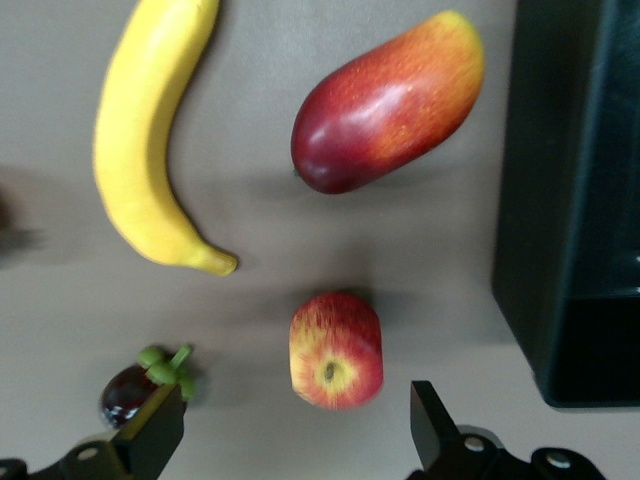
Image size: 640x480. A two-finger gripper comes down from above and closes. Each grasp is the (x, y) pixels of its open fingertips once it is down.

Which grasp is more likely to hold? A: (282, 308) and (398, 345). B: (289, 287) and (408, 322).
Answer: A

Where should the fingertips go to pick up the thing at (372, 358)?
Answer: [[278, 346], [396, 341]]

